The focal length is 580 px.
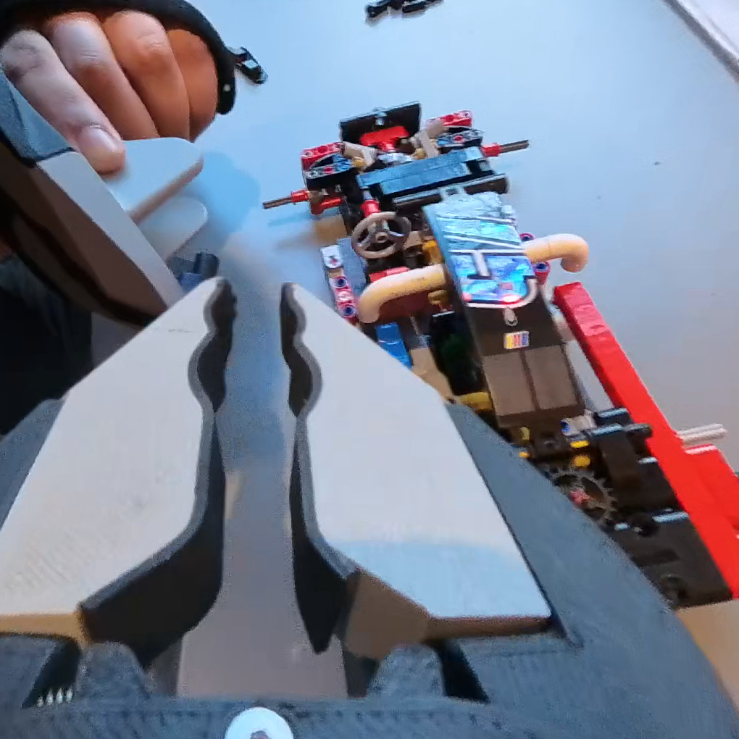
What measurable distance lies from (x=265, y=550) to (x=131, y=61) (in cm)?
18.9

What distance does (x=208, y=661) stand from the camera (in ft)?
0.650

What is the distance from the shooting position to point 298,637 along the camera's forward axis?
20.2 centimetres

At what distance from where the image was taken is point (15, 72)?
0.176 metres

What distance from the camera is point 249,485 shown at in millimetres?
231

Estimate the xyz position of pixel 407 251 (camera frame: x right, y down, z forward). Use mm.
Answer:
(12, -48, 241)

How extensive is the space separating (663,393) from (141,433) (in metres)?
0.215

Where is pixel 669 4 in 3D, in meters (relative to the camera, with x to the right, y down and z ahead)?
(0.171, -0.218, 0.382)

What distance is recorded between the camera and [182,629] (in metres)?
0.072

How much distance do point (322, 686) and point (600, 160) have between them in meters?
0.272

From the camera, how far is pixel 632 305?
269 millimetres

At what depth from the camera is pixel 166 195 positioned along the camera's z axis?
0.580ft

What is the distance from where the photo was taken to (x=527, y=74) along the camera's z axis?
35.6cm

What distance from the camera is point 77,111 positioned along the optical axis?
0.568 feet

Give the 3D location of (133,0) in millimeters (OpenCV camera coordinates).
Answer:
(-89, -139, 201)
